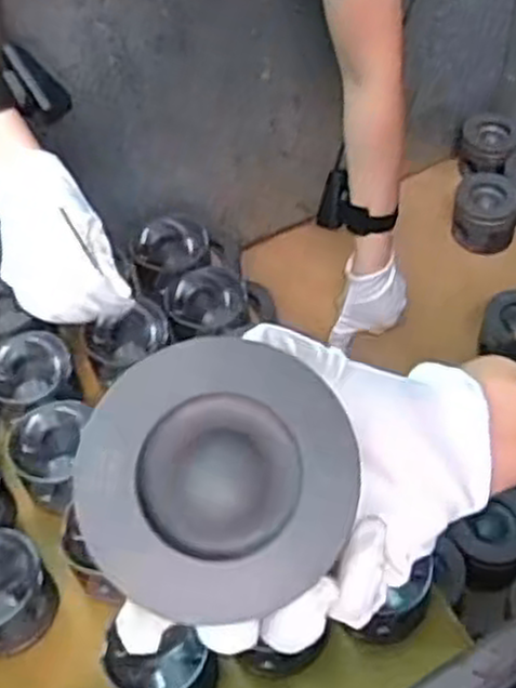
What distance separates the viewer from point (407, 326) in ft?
3.650

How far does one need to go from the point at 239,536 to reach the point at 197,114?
2.589 ft

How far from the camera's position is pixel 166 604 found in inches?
10.21

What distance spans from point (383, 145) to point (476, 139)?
0.356 m

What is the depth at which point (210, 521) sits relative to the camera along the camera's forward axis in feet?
0.920

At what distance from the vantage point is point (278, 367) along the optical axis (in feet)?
0.921

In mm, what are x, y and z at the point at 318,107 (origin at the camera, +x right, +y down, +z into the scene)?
(81, -308, 1073)

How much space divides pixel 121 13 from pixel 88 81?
8.1 cm

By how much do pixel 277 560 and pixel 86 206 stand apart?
0.505 meters

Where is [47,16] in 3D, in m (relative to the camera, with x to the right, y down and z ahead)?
(-0.202, -0.320, 0.826)

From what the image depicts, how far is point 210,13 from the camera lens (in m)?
0.886

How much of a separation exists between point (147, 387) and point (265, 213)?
35.57 inches

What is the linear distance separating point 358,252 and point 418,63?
332 mm

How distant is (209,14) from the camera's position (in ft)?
2.909

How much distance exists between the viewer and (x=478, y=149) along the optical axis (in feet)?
3.967

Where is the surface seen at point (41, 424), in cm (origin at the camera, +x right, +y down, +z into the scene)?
(-20.9, 7.7, 85.8)

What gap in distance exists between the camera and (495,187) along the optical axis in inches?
43.70

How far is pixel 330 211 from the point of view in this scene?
995 millimetres
